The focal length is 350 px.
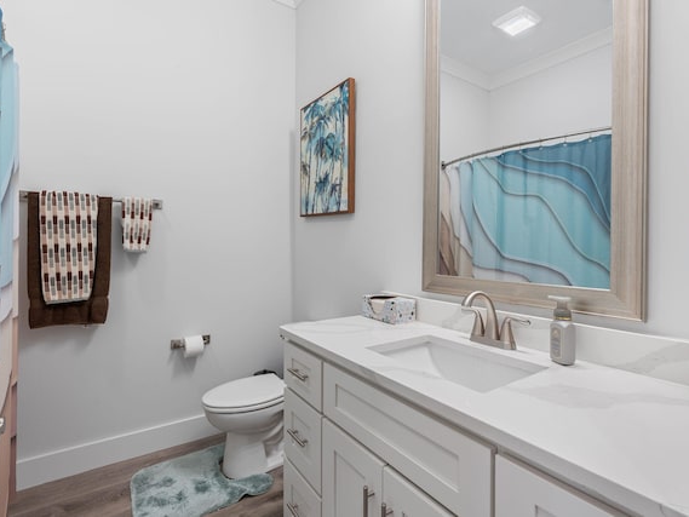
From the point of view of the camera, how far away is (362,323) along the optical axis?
1378 mm

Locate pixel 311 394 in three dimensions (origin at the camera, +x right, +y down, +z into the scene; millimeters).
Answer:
(-108, 441, 1137)

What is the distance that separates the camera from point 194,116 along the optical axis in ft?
6.58

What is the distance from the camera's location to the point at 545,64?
41.5 inches

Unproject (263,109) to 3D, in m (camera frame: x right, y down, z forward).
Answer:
(-0.52, -0.96, 2.23)

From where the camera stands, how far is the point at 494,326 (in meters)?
1.08

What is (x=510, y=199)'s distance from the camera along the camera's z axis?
1167 millimetres

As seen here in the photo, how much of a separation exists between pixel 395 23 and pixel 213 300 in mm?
1725

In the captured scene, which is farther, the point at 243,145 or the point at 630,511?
the point at 243,145

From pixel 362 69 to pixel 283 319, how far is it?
156 cm

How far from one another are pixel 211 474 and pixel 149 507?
0.96ft

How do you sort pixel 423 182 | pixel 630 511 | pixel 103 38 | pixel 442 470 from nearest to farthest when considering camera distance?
pixel 630 511 → pixel 442 470 → pixel 423 182 → pixel 103 38

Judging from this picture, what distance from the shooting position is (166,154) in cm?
193

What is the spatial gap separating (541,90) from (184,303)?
194 centimetres

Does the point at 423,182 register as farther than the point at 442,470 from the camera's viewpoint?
Yes

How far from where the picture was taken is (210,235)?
207 cm

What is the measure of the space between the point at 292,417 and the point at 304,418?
0.11m

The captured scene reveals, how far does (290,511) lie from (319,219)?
1412 mm

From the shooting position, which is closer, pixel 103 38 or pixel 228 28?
pixel 103 38

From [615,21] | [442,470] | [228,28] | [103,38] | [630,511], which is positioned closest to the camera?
[630,511]

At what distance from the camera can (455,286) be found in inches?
51.1

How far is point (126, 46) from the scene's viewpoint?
181cm

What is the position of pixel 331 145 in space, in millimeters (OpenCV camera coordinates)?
(-75, -616, 1910)
